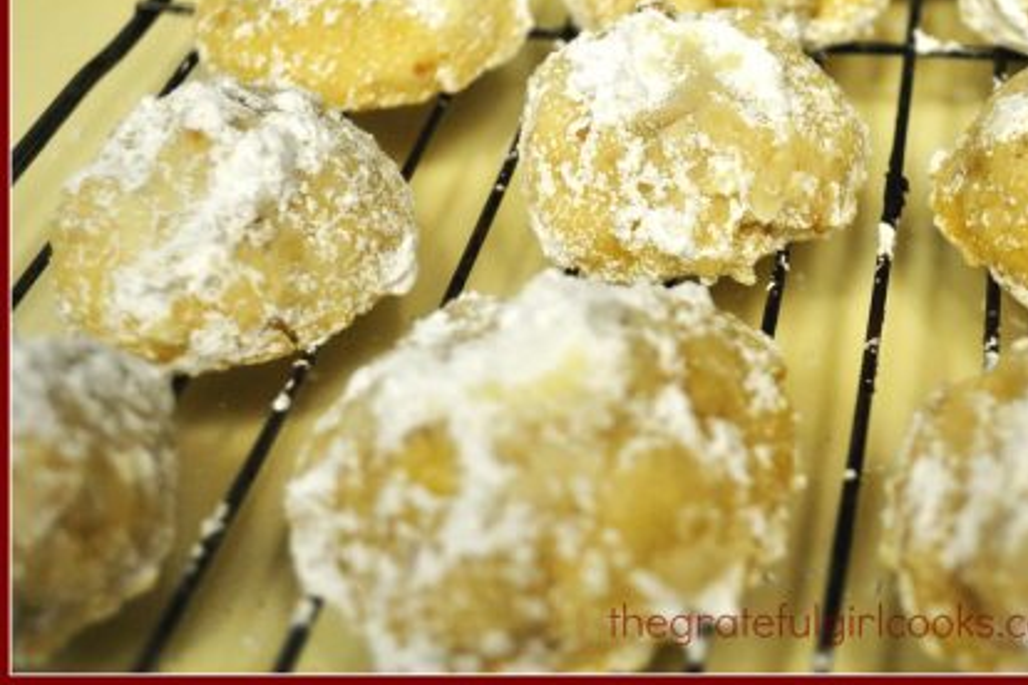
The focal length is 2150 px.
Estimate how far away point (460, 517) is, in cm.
19.4
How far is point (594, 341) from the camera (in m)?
0.20
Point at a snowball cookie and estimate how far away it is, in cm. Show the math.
Position in the image: (232, 229)
Endpoints: (53, 256), (410, 199)
Apparent span = √((410 - 53)² + (256 - 199)²) = 362 px
Real span ≈ 3.8 cm
Depth = focal length × real span / apparent span = 2150 × 3.8 / 362 = 22.6 cm
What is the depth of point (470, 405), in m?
0.20
